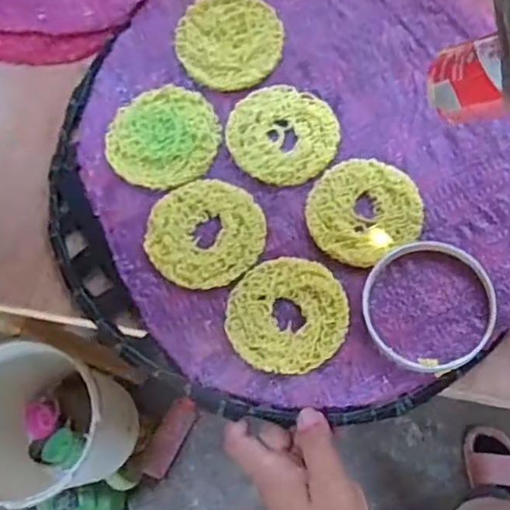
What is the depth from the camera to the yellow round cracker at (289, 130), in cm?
44.3
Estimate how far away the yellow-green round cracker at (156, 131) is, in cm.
43.8
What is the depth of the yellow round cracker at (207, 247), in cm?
42.4
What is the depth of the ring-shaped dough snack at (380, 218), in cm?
42.8
